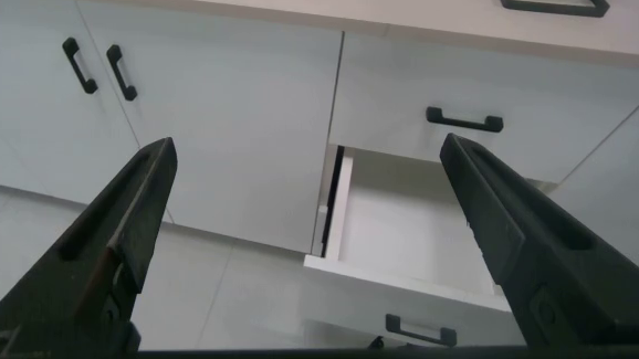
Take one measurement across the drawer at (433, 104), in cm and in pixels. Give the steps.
Actual span ~ 36.9 cm
Endpoints: (337, 92), (613, 128)
Span in pixels = sqrt((613 - 337)**2 + (128 - 92)**2) = 278 px
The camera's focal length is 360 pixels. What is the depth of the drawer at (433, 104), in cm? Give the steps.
Distance = focal length * actual span / span in pixels = 360 * 36.9 / 278 = 47.8 cm
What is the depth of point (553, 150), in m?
0.523
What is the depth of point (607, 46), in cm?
41.1
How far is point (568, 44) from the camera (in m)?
0.413
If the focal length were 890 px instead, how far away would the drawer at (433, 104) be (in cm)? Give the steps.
Distance = focal length * actual span / span in pixels = 890 * 36.9 / 278 = 118.1 cm
